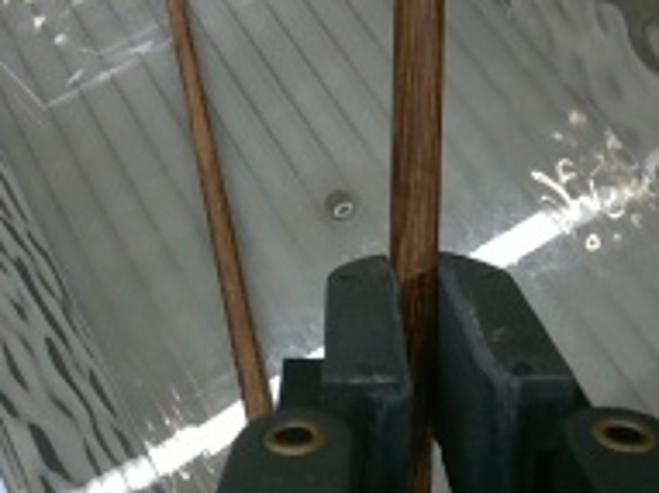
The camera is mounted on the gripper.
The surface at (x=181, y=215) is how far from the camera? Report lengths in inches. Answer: I'd say 8 in.
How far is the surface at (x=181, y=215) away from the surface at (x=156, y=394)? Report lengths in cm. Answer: Looks like 5 cm.
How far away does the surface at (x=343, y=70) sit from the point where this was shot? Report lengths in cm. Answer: Close to 22 cm.
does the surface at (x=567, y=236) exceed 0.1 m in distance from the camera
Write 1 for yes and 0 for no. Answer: 1
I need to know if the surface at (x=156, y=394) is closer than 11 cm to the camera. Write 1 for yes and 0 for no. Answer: 0
